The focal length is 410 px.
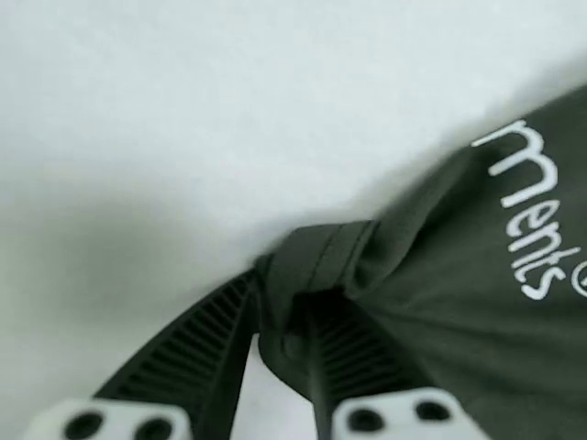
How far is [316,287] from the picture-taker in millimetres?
121

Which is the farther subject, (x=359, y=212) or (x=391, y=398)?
(x=359, y=212)

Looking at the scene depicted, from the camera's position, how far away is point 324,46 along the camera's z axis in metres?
0.096

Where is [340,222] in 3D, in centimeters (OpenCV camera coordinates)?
(1.4, 0.1, 12.2)

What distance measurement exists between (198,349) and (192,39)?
0.070m

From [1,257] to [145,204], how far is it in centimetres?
4.3

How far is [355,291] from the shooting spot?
4.93 inches

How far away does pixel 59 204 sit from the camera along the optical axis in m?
0.109

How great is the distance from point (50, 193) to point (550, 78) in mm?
133

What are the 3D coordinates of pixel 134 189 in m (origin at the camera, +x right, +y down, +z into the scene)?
(-0.042, -0.008, 0.109)

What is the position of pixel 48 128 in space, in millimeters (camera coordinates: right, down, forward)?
(-58, -22, 99)

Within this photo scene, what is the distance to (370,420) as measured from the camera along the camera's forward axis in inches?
3.00

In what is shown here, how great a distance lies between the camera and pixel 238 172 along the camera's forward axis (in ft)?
0.363

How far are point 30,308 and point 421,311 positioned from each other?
12.2 centimetres

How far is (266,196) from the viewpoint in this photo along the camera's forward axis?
0.116 meters

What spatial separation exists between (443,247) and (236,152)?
0.220 feet

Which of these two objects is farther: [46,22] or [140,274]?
[140,274]

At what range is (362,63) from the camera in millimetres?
100

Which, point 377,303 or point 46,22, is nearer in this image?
point 46,22

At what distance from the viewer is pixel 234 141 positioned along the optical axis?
10.6 cm

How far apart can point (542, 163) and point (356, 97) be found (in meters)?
0.055
